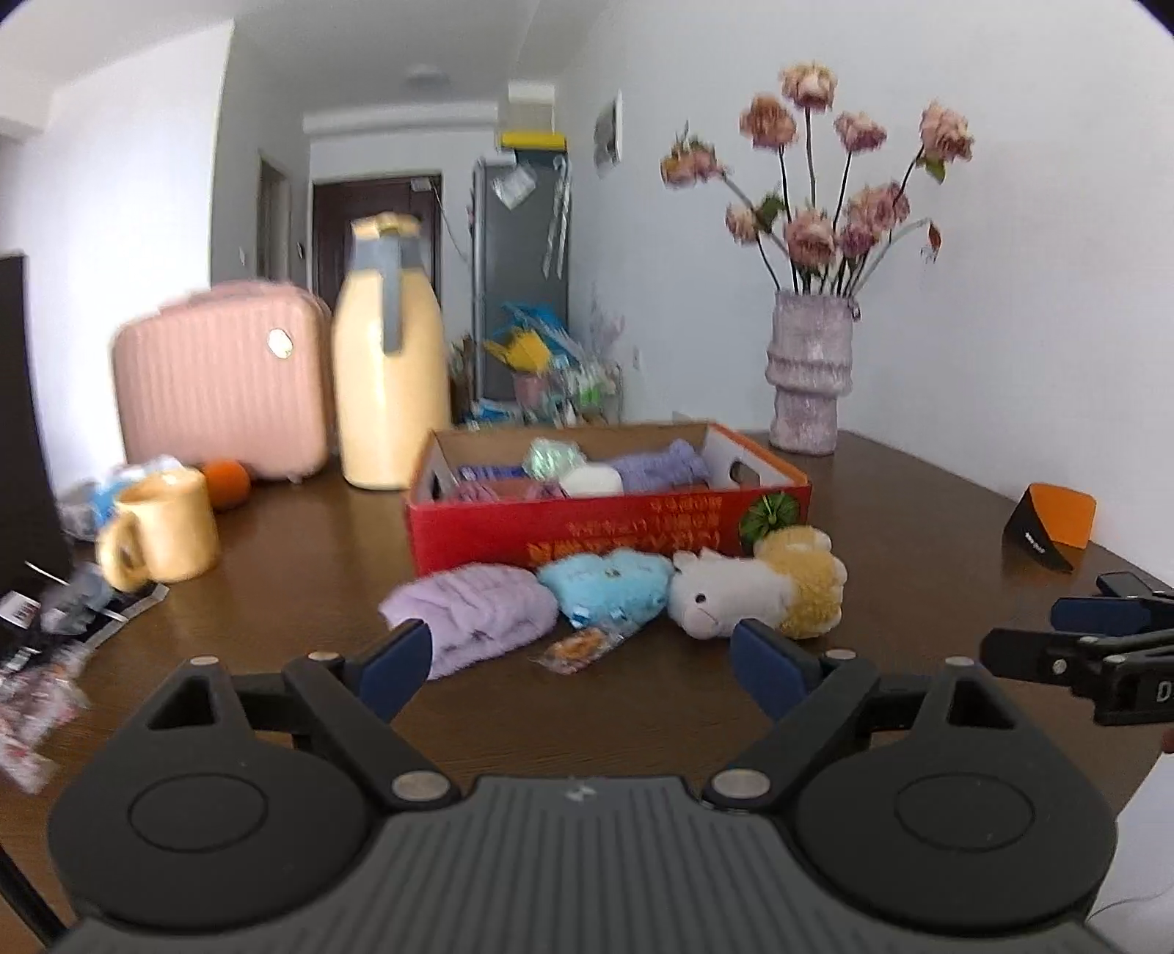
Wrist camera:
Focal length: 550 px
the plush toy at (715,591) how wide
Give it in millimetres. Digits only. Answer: 51
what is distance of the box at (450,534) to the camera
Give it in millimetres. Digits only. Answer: 389
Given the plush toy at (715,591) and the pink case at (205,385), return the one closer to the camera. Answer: plush toy
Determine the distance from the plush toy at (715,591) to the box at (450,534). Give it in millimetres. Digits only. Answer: 190
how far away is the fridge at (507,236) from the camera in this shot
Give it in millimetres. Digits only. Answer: 2952
